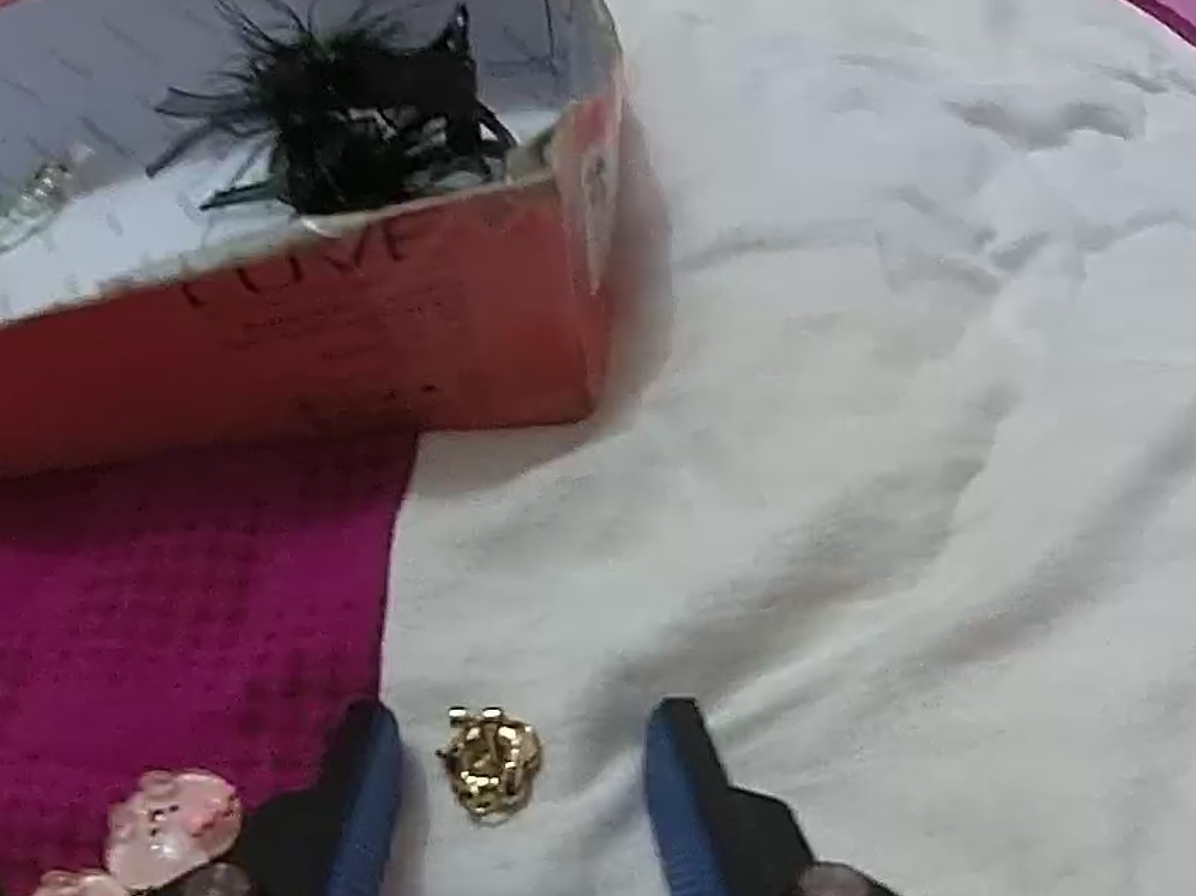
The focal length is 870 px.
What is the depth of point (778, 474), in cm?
13.7
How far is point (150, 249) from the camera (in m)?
0.22
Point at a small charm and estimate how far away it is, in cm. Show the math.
Pixel: (494, 759)
Opposite edges: (444, 765), (541, 765)
Span in pixels = 541 - 444 = 97 px
Physical span: about 1.3 cm
Depth = focal length * physical span / span in pixels = 870 * 1.3 / 97 = 11.7 cm
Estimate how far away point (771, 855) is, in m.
0.09
